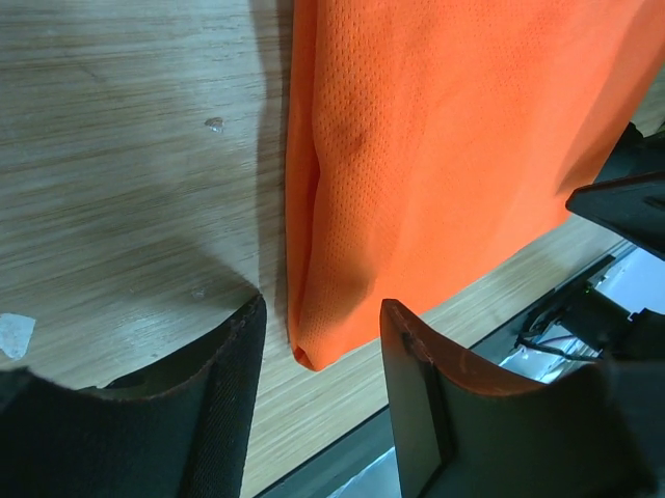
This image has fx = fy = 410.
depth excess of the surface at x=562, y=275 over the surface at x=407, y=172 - 13 inches.
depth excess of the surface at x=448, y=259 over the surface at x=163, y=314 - 3 inches.
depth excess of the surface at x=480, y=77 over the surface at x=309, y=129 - 1 inch.
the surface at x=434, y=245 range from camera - 7 inches.
